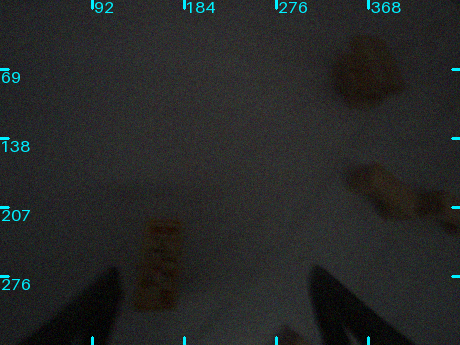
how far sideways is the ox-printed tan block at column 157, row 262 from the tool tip Left by 4.2 cm.
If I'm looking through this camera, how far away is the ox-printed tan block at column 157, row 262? 14.5 cm.
